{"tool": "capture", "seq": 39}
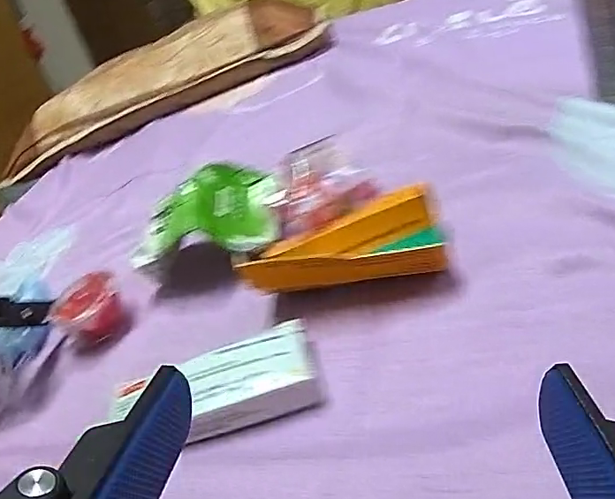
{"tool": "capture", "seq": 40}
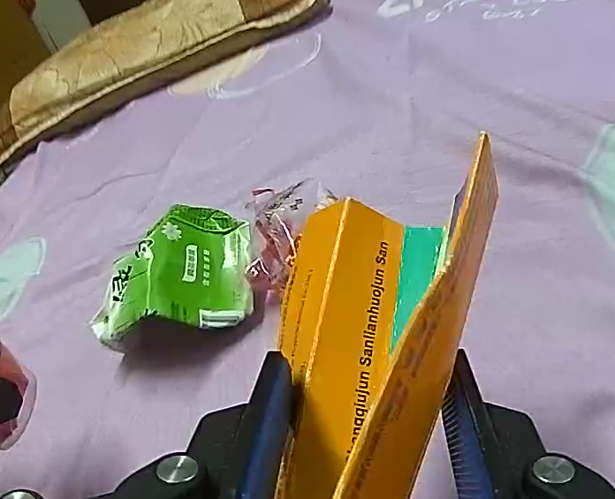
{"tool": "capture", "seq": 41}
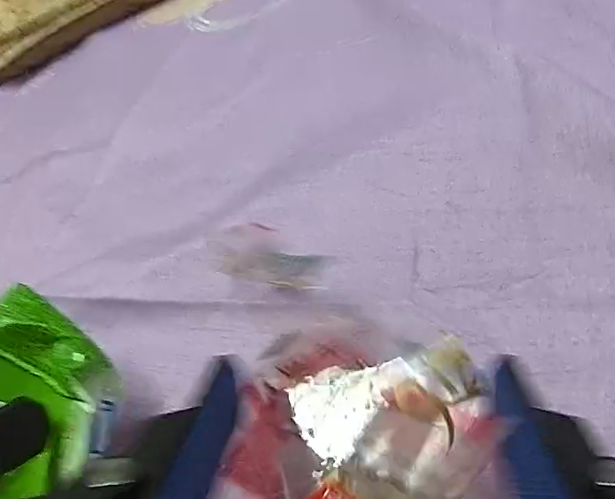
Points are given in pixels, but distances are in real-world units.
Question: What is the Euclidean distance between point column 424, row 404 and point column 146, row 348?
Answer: 124 mm.

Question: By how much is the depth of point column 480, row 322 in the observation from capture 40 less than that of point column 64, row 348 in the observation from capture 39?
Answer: 120 mm.

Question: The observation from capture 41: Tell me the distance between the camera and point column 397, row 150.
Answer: 211 mm.

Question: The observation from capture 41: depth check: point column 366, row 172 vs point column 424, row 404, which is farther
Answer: Point column 366, row 172.

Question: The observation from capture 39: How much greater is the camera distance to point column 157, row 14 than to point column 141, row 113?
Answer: 1678 mm.

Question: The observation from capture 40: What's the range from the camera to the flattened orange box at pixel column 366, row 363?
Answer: 117 mm.

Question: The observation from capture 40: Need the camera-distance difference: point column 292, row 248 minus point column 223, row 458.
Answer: 185 mm.

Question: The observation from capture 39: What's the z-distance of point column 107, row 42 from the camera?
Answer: 2527 mm.

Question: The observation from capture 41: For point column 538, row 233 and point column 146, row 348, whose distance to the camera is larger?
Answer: Point column 146, row 348.

